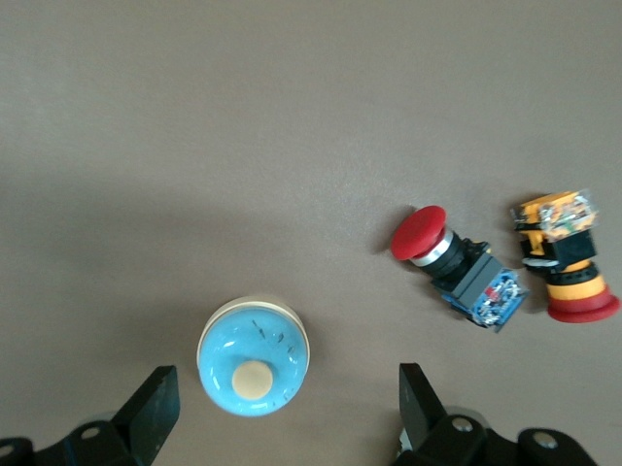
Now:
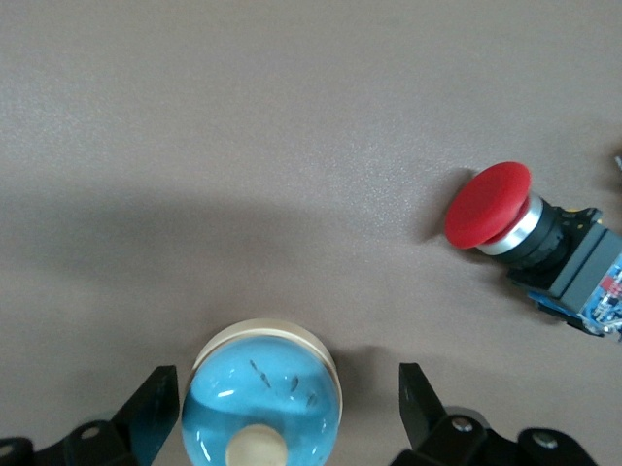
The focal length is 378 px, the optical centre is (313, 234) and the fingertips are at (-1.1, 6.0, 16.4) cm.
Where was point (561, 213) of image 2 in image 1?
[468, 243]
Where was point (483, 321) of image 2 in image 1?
[412, 313]
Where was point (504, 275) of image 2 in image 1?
[429, 282]
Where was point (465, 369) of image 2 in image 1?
[396, 345]
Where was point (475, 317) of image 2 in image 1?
[407, 310]
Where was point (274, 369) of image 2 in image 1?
[268, 327]
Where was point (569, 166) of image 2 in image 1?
[479, 211]
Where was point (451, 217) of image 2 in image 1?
[396, 238]
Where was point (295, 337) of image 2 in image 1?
[282, 310]
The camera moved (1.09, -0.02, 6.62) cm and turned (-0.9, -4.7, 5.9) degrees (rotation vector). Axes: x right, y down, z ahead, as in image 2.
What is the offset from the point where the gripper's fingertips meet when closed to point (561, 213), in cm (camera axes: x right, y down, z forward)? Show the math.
In image 1: (468, 243)
Lens distortion: small
Without the rotation = (468, 243) rotated by (0.9, 4.7, -5.9) degrees = (505, 219)
Shift in x = 505 - 561 = -56 px
Pixels from centre = 505 - 313 = 192 px
Depth = (focal length * move right - pixels from centre * move ahead) / shift = (378 * 1.09 - 192 * 6.62) / (-56) = (412.02 - 1271.04) / (-56) = -859.02 / (-56) = 15.3 cm
Right of the camera: about 10.2 cm
Down from the camera: about -0.9 cm
Offset = (right, down, depth) - fingertips = (10.2, -0.9, 15.3) - (-1.1, 6.0, 16.4) = (11.3, -6.9, -1.1) cm
Is that point where the fingertips would close? no
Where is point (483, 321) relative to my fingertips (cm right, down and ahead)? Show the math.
In image 1: (412, 313)
Lens distortion: small
Without the rotation = (412, 313) rotated by (0.9, 4.7, -5.9) degrees = (453, 296)
Shift in x = 453 - 483 = -30 px
Pixels from centre = 453 - 313 = 140 px
Depth = (focal length * move right - pixels from centre * move ahead) / shift = (378 * 1.09 - 140 * 6.62) / (-30) = (412.02 - 926.8) / (-30) = -514.78 / (-30) = 17.2 cm
Right of the camera = (x - centre x) * depth / focal length = (483 - 313) * 17.2 / 378 = 7.7 cm
Down from the camera = (y - centre y) * depth / focal length = (321 - 234) * 17.2 / 378 = 4.0 cm
Offset = (right, down, depth) - fingertips = (7.7, 4.0, 17.2) - (-1.1, 6.0, 16.4) = (8.8, -2.0, 0.8) cm
Is that point where the fingertips would close? no
